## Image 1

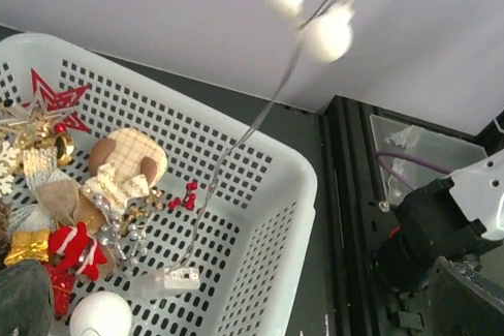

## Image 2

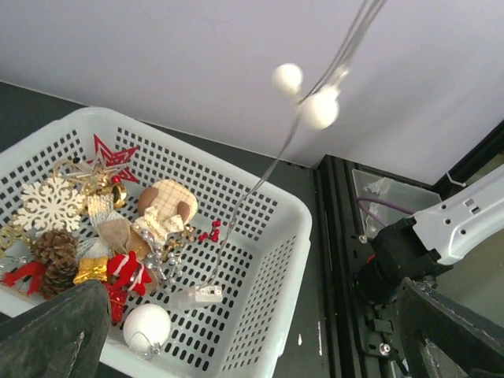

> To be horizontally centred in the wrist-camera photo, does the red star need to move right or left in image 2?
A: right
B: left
A
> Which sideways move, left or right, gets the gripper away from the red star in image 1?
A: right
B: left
A
